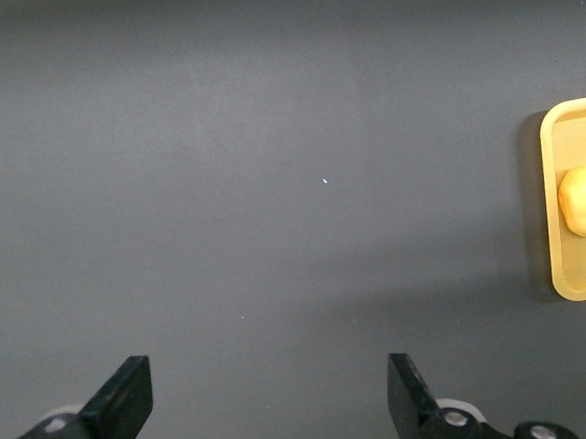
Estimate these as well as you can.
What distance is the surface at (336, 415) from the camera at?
Approx. 23.4 in.
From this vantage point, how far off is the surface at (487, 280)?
Approx. 22.1 in.
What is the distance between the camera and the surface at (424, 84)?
Approx. 20.9 in.
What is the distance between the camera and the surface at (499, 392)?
Approx. 22.9 in.
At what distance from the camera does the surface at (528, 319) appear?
Approx. 22.3 in.
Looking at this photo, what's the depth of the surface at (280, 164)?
Approx. 21.6 in.
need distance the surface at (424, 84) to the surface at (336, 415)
Approx. 19.1 in.
